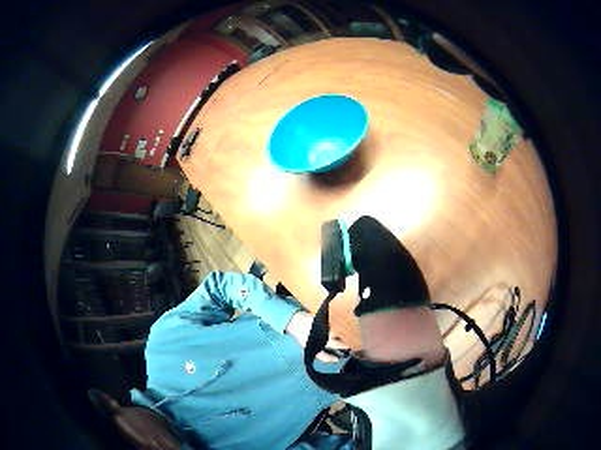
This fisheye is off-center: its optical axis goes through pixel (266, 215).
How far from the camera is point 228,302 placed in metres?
0.371
